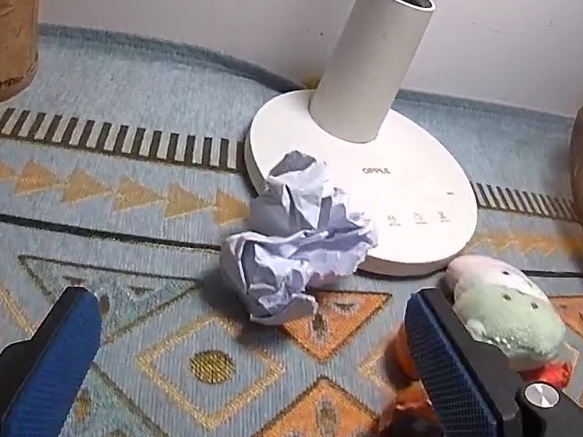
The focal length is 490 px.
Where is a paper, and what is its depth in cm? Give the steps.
Position in the image: (304, 238)
Opposite edges: (251, 207), (328, 282)
Apparent span = √((328 − 251)² + (282 − 207)²) = 107 px
Physical span ≈ 4.9 cm
Distance from the camera = focal length × physical span ÷ apparent span = 490 × 4.9 ÷ 107 = 22.4 cm
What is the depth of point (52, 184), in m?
0.245
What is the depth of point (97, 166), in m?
0.264
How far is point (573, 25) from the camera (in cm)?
35.2
